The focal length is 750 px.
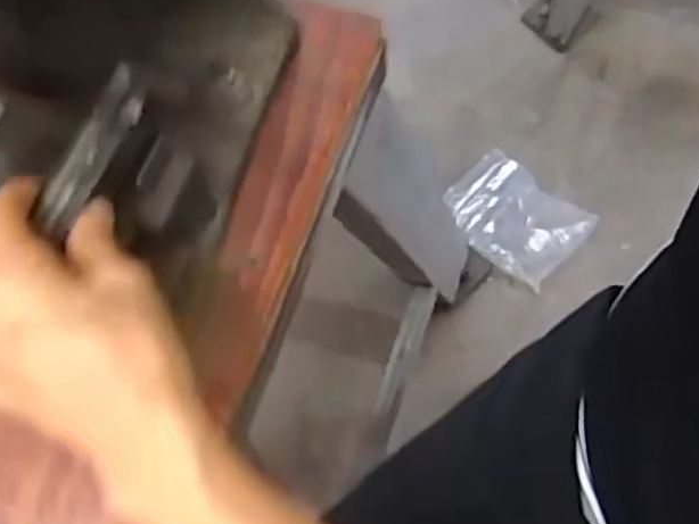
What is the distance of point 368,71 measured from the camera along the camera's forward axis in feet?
1.766

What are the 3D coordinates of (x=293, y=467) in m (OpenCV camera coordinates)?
(-0.080, 0.295, 1.063)

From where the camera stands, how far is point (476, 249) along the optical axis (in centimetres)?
116.3

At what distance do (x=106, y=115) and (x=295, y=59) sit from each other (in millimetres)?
191

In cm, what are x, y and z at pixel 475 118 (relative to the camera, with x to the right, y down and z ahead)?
(22.0, -24.8, 130.5)

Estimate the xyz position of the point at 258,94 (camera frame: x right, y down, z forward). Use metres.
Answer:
(-0.058, -0.109, 0.504)

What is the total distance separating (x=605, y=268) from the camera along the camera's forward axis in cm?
114.5

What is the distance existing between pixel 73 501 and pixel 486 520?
0.993ft

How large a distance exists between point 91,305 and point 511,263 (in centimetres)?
91.9

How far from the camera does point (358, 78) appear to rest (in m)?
0.535

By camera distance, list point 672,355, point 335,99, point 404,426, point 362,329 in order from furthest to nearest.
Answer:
point 362,329
point 404,426
point 335,99
point 672,355

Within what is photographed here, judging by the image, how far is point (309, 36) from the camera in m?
0.534

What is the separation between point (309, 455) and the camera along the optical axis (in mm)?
1069

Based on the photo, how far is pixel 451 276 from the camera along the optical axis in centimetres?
115.5

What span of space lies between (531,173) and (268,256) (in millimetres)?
826

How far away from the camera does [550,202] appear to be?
119.1 cm

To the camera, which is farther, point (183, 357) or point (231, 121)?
point (231, 121)

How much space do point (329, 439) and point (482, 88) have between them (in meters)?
0.666

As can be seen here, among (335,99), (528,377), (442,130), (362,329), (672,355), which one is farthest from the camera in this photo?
(442,130)

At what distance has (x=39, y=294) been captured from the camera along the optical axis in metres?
0.292

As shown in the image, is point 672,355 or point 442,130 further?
point 442,130

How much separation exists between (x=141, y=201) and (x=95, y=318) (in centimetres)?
12.5
